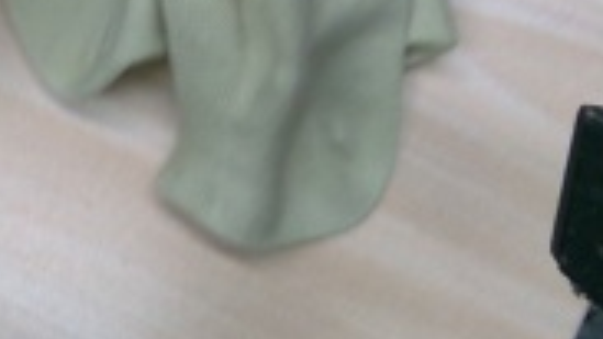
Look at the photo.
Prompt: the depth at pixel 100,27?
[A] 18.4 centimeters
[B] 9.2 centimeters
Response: A

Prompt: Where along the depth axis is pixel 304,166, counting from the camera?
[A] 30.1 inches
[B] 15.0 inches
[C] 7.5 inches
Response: C

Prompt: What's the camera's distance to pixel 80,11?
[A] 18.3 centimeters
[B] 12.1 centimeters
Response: A

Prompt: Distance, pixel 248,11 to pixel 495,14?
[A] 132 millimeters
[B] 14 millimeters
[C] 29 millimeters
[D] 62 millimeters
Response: D

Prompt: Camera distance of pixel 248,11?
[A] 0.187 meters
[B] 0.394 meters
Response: A

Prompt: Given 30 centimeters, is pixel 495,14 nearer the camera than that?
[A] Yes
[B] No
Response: A

